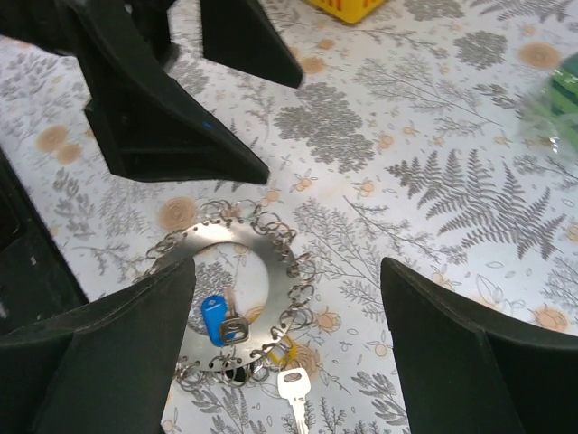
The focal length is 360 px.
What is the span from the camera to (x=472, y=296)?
0.944 ft

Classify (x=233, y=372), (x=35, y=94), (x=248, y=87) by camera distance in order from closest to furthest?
1. (x=233, y=372)
2. (x=248, y=87)
3. (x=35, y=94)

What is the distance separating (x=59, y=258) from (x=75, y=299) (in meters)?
0.06

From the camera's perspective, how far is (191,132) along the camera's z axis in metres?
0.17

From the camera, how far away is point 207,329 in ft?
0.99

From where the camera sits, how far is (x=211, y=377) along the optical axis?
0.29 m

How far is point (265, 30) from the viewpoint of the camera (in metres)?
0.23

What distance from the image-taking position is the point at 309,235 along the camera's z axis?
13.03 inches

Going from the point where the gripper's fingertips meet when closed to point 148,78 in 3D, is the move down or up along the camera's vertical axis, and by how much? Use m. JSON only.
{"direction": "up", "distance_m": 0.078}

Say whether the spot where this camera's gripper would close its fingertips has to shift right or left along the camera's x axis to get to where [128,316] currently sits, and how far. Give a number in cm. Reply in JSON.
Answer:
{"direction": "left", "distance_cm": 3.9}

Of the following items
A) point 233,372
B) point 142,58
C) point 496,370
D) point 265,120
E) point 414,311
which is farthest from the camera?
point 265,120

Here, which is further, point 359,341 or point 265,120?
point 265,120

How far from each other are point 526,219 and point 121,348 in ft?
1.10

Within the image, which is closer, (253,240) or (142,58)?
(142,58)

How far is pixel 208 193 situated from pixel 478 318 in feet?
1.03

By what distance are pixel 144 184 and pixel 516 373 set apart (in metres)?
0.38

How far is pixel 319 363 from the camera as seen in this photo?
0.925ft

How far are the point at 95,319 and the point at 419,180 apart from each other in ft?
1.03

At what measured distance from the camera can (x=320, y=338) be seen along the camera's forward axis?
0.29 metres

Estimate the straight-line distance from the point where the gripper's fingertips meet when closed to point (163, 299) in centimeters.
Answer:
5.3

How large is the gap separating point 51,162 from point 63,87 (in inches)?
4.99

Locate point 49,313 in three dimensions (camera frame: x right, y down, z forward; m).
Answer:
(-0.229, 0.088, 0.335)

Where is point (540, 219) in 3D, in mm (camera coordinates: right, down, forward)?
(220, -1, 307)

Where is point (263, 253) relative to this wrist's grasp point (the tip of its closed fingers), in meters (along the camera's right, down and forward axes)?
(-0.023, 0.011, 0.179)

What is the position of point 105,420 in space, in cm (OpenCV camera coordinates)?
(-4.2, 4.5, 7.9)

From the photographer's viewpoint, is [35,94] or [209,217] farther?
[35,94]

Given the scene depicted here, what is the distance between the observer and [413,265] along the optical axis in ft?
1.00
